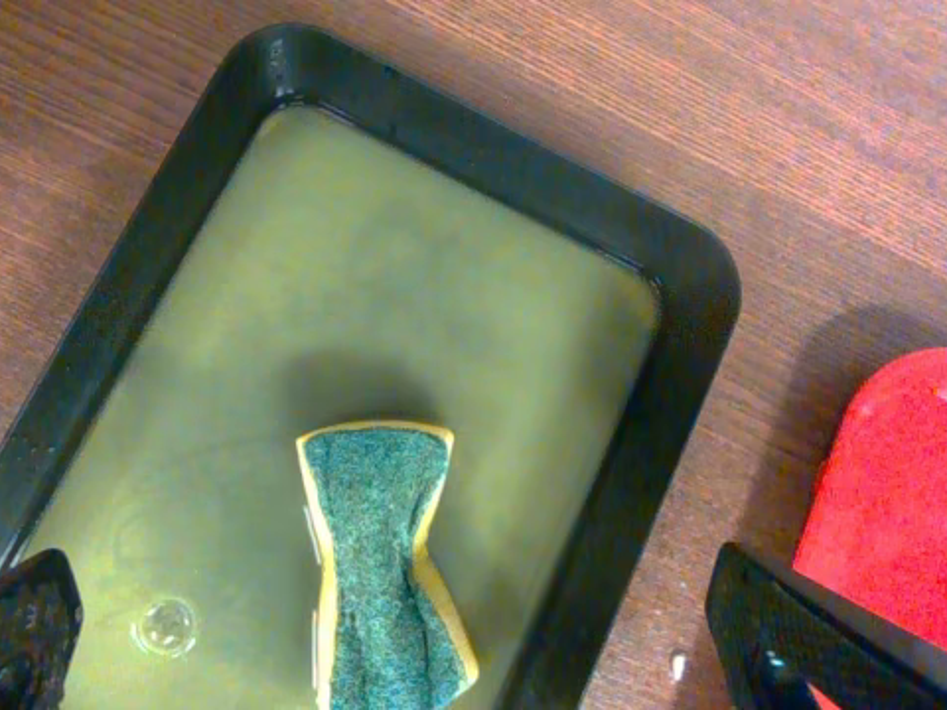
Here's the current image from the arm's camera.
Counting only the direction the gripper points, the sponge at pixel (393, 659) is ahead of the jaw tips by sixty-five millimetres.
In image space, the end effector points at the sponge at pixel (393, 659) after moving down.
